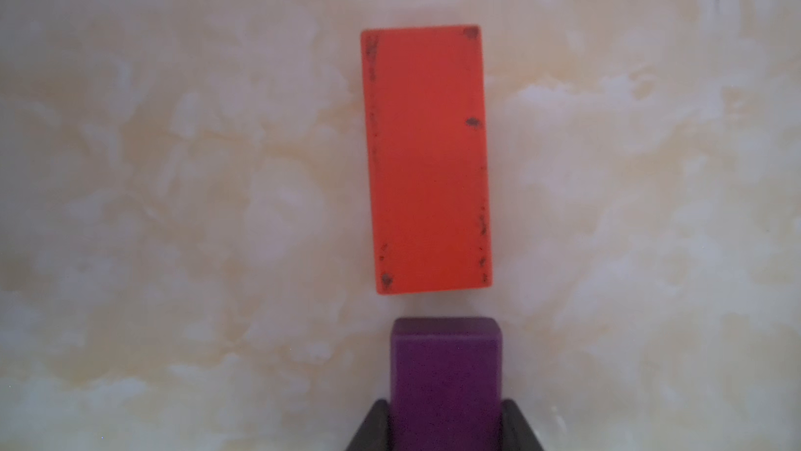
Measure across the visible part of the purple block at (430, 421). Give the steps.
Real size ≈ 2.7 cm
Endpoints: (391, 421), (499, 421)
Size in pixels = 499 − 391 = 108 px
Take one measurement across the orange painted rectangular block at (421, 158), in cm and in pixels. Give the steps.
Real size ≈ 2.9 cm
Endpoints: (368, 162), (486, 155)
Size in pixels = √((486 − 368)² + (162 − 155)²) = 118 px
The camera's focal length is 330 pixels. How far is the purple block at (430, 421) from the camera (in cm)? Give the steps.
Depth = focal length × real size / size in pixels = 330 × 2.7 / 108 = 8.3 cm
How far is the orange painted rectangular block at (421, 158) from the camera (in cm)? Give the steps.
Depth = focal length × real size / size in pixels = 330 × 2.9 / 118 = 8.1 cm
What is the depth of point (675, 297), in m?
0.101
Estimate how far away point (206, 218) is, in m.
0.094
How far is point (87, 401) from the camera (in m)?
0.095
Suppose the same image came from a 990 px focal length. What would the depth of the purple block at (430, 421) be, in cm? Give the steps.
Depth = focal length × real size / size in pixels = 990 × 2.7 / 108 = 24.8 cm
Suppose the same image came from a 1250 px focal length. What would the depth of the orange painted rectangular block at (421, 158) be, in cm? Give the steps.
Depth = focal length × real size / size in pixels = 1250 × 2.9 / 118 = 30.7 cm
